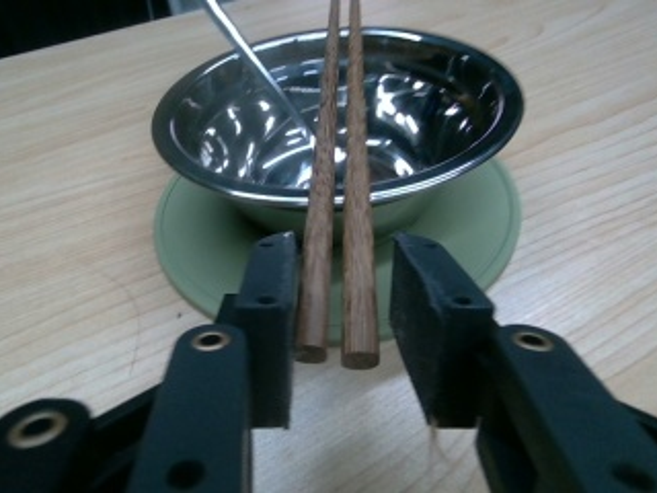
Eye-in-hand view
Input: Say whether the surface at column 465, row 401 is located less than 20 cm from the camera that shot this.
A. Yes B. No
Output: A
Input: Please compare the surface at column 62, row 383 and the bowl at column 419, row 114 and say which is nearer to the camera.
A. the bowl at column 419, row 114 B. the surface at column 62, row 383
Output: B
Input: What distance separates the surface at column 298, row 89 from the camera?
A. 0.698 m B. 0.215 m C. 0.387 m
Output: B
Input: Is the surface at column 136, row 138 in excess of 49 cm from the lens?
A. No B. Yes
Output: A
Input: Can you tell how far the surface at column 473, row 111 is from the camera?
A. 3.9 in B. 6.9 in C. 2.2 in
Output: B
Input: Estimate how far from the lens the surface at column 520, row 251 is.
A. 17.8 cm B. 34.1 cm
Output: A
